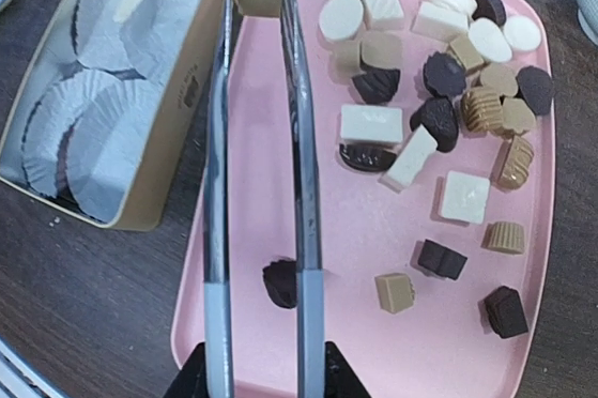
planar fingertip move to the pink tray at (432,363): right by 102 mm, down by 97 mm
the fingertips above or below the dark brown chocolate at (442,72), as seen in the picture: below
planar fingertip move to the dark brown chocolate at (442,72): right by 108 mm, up by 58 mm
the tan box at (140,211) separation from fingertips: 131 mm
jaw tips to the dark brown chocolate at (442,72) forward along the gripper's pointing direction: 141 mm
